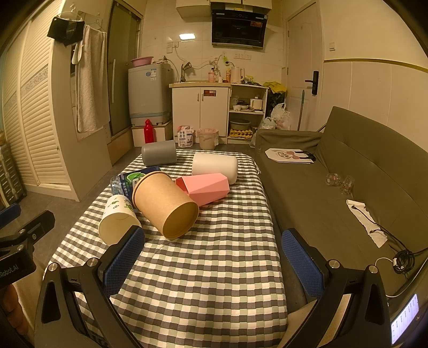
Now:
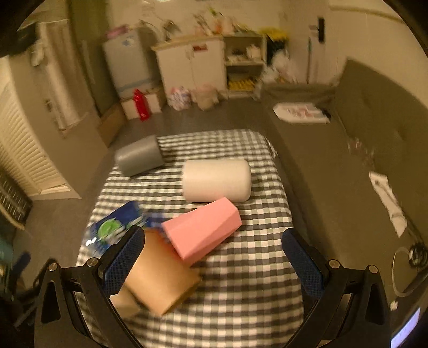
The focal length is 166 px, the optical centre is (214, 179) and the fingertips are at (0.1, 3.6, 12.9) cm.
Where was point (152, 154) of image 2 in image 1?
[170, 151]
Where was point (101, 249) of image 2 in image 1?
[125, 187]
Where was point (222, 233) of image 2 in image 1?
[215, 189]
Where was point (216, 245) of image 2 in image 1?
[210, 200]
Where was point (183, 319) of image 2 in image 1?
[176, 250]
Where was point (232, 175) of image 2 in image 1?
[225, 162]
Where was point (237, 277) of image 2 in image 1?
[224, 223]
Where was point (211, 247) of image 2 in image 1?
[207, 200]
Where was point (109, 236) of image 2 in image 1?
[135, 179]
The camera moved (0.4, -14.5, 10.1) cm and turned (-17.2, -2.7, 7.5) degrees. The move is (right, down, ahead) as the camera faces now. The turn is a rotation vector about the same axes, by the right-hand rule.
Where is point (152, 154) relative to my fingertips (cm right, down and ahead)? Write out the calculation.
Match in image 1: (170, 151)
Lens distortion: small
Corrected for the turn = (170, 151) rotated by (17.2, 2.7, -7.5) degrees = (167, 102)
Parallax in y = 102 - 154 = -52 px
Pixels from centre = 102 - 179 = -77 px
Depth = (focal length * move down - pixels from centre * move ahead) / parallax = (166 * (-14.5) - (-77) * 10.1) / (-52) = (-2407 - (-777.7)) / (-52) = -1629.3 / (-52) = 31.3 cm
Right of the camera ~ -12.4 cm
Down from the camera ~ -5.1 cm
From the fingertips = (right, down, depth) - fingertips = (-12.4, -5.1, 31.3) - (0.1, 3.6, 12.9) = (-12.5, -8.7, 18.4) cm
Between the fingers? no
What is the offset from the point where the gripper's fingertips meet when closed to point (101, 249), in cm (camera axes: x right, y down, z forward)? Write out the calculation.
Match in image 1: (125, 187)
Lens distortion: too large to triangulate
Estimated depth ~ 17.6 cm
Right of the camera ~ -15.8 cm
Down from the camera ~ 9.7 cm
From the fingertips = (right, down, depth) - fingertips = (-15.8, 9.7, 17.6) - (0.1, 3.6, 12.9) = (-15.9, 6.1, 4.7) cm
Between the fingers? no
